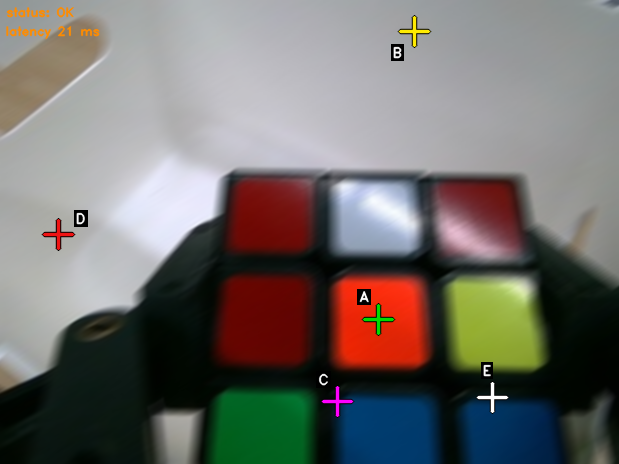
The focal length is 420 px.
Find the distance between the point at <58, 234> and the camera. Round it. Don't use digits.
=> Ten inches
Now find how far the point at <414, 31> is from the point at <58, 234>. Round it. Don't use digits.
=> Nine inches
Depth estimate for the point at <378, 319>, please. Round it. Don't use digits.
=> Three inches
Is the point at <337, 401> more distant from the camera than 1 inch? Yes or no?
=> Yes
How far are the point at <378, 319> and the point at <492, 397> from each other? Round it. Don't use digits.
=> One inch
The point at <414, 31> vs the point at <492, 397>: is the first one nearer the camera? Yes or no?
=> No
